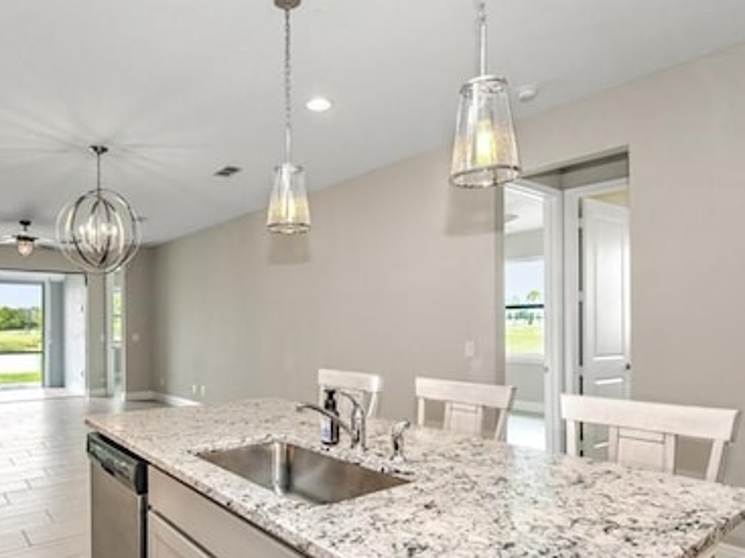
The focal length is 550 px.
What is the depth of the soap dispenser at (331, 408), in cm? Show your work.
Endpoints: (331, 388), (330, 446)
Actual size ≈ 20.2 cm
Size in pixels = sqrt((331 - 330)^2 + (446 - 388)^2) = 58 px
Depth = focal length * actual size / size in pixels = 550 * 20.2 / 58 = 191.6 cm
